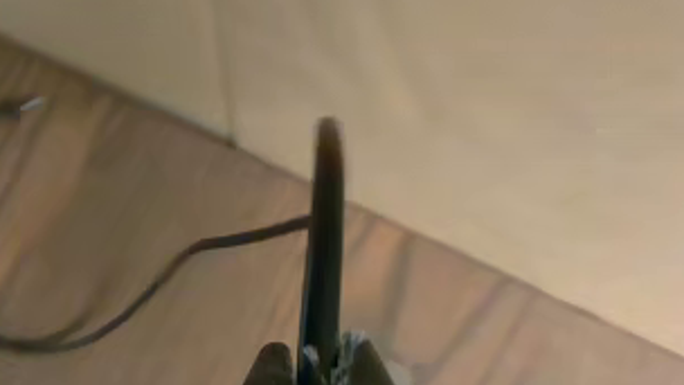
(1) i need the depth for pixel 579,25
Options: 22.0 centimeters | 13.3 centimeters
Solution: 22.0 centimeters
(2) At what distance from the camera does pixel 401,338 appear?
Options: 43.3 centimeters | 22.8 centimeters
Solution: 43.3 centimeters
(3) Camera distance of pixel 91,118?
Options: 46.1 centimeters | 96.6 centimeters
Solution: 46.1 centimeters
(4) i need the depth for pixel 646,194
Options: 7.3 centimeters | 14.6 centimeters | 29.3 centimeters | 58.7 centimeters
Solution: 29.3 centimeters
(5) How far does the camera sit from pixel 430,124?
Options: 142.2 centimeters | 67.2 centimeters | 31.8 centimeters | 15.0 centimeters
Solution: 31.8 centimeters
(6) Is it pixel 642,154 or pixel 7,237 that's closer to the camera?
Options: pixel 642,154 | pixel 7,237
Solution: pixel 642,154
